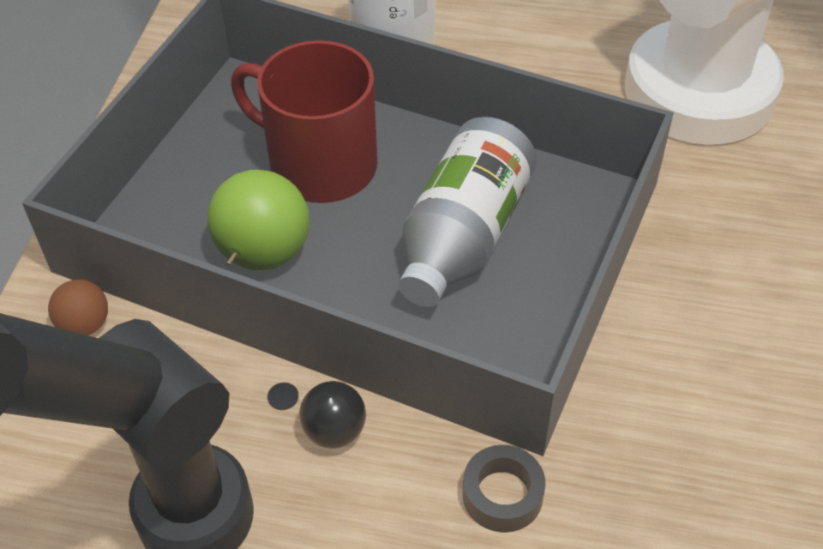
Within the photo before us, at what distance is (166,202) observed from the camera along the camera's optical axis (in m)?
0.849

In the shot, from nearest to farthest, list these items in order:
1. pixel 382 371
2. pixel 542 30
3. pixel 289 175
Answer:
pixel 382 371, pixel 289 175, pixel 542 30

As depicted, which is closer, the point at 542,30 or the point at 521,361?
the point at 521,361

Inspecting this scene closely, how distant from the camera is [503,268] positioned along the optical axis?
0.806 metres

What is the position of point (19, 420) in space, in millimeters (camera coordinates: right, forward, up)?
(-259, 734, -96)

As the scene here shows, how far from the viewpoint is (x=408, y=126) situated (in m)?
0.898

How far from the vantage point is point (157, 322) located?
783 mm

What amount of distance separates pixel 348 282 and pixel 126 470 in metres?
0.202

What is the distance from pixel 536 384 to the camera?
0.659 meters

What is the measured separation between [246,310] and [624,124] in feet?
1.023

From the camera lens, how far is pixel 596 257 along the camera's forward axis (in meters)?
0.811

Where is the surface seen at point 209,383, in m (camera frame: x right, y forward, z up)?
(-0.101, 0.557, -0.055)

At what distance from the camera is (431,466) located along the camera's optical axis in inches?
27.96

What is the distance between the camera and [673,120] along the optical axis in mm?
873

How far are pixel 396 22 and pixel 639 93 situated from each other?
20.2cm

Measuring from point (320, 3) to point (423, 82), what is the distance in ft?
0.588

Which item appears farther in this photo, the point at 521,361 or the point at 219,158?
the point at 219,158
